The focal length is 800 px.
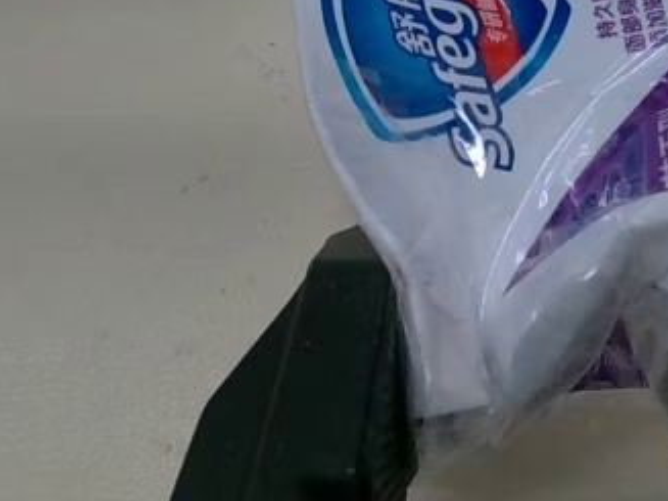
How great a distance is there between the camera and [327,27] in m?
0.09

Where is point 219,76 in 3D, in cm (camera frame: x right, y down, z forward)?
(-1.8, -2.8, 13.0)

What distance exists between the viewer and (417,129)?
80mm

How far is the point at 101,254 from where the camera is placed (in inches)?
4.93

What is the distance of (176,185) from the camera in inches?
4.96

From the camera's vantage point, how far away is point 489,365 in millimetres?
71

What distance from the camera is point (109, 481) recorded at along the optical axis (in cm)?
11.6

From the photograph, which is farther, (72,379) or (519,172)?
(72,379)

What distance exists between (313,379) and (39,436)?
0.220ft

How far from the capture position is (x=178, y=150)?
0.13 meters

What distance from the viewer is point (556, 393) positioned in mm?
73

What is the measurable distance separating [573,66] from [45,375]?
8.5cm

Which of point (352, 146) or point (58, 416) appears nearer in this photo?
point (352, 146)

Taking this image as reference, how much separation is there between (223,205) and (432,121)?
0.05m

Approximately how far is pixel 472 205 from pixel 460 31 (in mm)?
20

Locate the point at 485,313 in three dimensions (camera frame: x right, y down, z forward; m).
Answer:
(0.014, 0.006, 0.072)

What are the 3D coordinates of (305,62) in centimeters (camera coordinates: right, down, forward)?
(-0.3, -2.0, 8.5)

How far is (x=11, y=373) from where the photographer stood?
0.402ft
